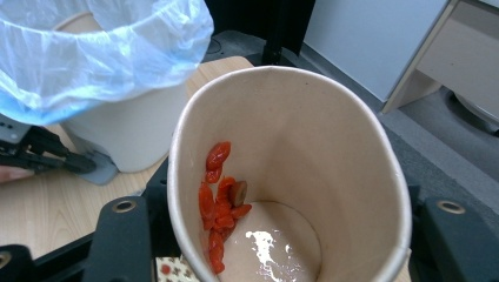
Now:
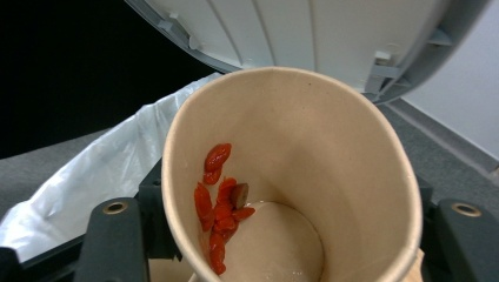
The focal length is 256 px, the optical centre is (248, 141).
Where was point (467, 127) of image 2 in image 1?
[364, 76]
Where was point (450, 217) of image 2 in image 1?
on the gripper
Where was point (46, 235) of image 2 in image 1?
out of view
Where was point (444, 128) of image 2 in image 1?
[349, 79]
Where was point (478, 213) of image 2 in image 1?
on the gripper
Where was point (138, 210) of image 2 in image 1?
on the gripper
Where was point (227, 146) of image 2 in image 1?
moved
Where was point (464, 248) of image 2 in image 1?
on the gripper
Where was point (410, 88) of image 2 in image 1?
out of view
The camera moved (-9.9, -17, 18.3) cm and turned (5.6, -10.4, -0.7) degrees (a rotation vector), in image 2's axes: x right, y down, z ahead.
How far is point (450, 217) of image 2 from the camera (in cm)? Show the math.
Same point in image 1: it moves with the camera, so can't triangulate
Depth by eye ≈ 6.2 cm
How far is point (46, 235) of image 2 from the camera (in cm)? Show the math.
Same point in image 1: out of view, so can't triangulate
Depth by eye ≈ 14.5 cm
